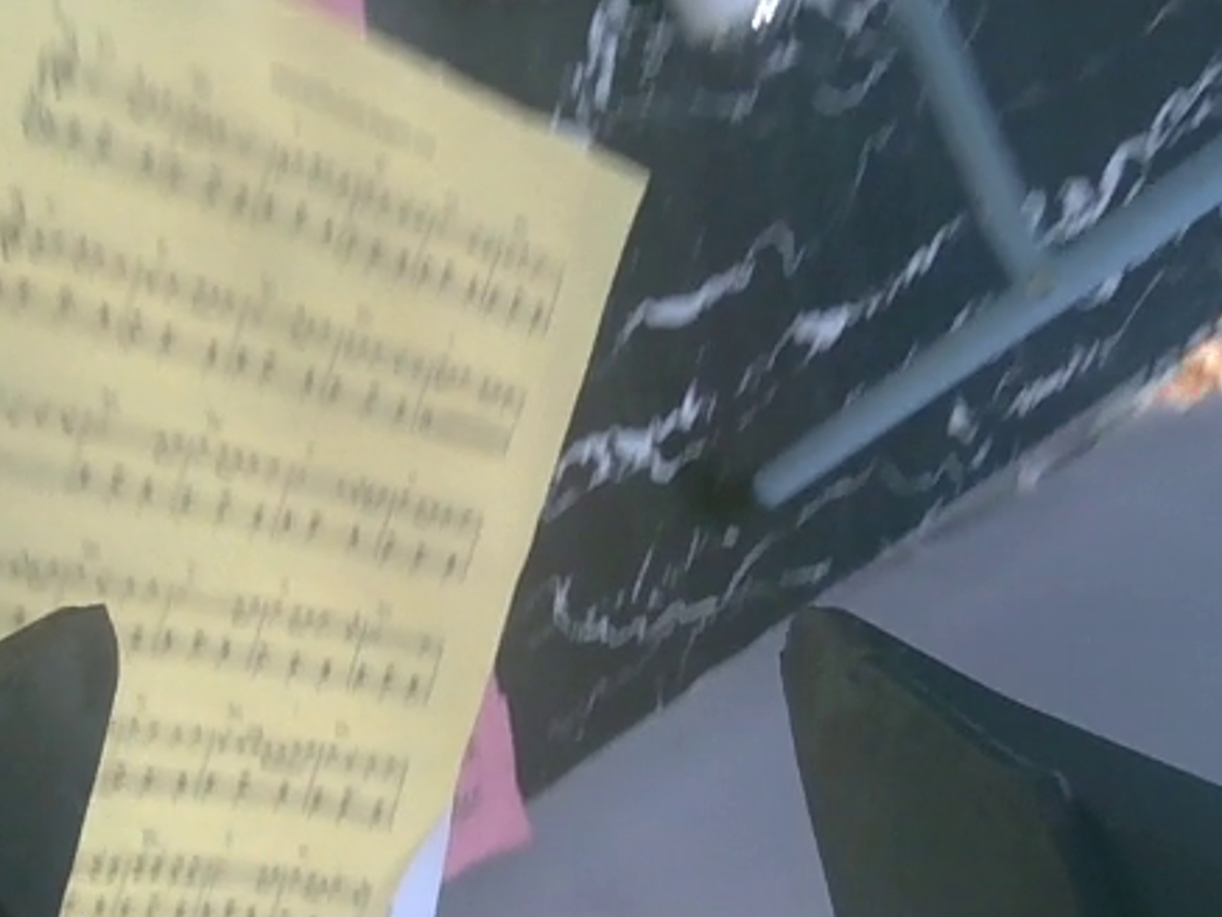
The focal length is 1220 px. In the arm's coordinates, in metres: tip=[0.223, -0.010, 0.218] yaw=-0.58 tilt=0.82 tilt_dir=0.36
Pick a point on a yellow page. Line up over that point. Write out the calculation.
Yellow page: pixel (236, 294)
Where the gripper would land: (35, 395)
Offset right in the picture ≈ 0.056 m
Offset up in the picture ≈ 0.022 m
Picture right, in the arm's axes = (cos(yaw), sin(yaw)) = (cos(-0.58), sin(-0.58)) = (0.836, -0.548)
Picture up, in the arm's axes = (-sin(yaw), cos(yaw)) = (0.548, 0.836)
Move = offset right × picture right + offset up × picture up = 0.056 × (0.836, -0.548) + 0.022 × (0.548, 0.836) = (0.059, -0.012) m
Target = tip + move = (0.223, -0.010) + (0.059, -0.012) = (0.282, -0.022) m
Length of the move = √(0.059² + (-0.012)²) = 0.060 m
Lined up before the move (within 0.02 m)? 0.060 ≥ 0.02, so no
